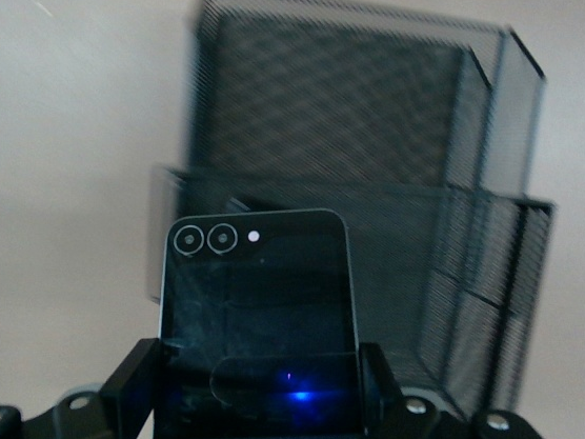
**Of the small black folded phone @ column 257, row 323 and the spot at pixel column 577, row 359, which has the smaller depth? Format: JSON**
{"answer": "small black folded phone @ column 257, row 323"}

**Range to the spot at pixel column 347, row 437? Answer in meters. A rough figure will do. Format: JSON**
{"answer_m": 0.14}

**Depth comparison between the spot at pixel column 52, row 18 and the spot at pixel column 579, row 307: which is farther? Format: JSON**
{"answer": "spot at pixel column 579, row 307"}

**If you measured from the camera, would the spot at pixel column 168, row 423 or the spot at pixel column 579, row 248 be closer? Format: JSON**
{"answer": "spot at pixel column 168, row 423"}

